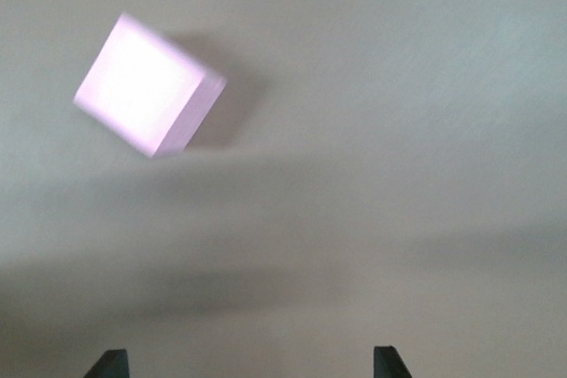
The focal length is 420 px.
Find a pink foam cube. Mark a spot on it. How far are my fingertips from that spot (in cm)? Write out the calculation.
Where the fingertips would meet: pixel (252, 352), depth ≈ 16.4 cm
Pink foam cube: pixel (144, 86), depth ≈ 25.3 cm
Forward = object depth - fingertip depth = 25.3 - 16.4 = 8.9 cm
Right of the fingertips ≈ -7.2 cm
Down from the fingertips ≈ -12.9 cm
Total distance = sqrt(forward^2 + right^2 + down^2) = sqrt(8.9^2 + (-7.2)^2 + (-12.9)^2) = 17.2 cm
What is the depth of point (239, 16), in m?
0.300
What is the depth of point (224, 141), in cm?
31.7
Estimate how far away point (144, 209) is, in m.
0.334
